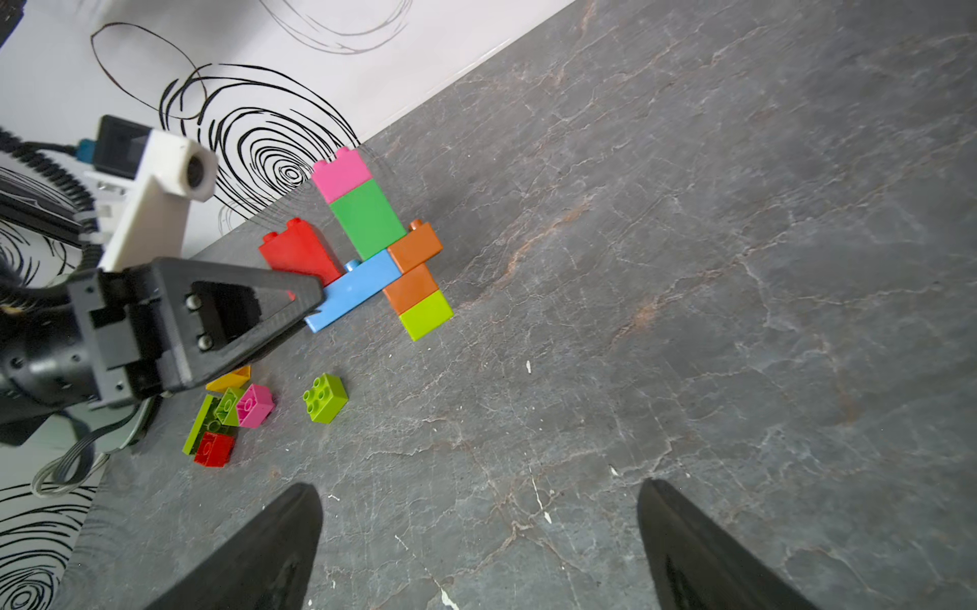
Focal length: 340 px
If the camera pans steadily, which direction, left or right, keeps the pink brick located at (337, 176) in view the longest? left
If the photo were flipped vertically, which side would the pink brick located at (337, 176) be on, right or left? left
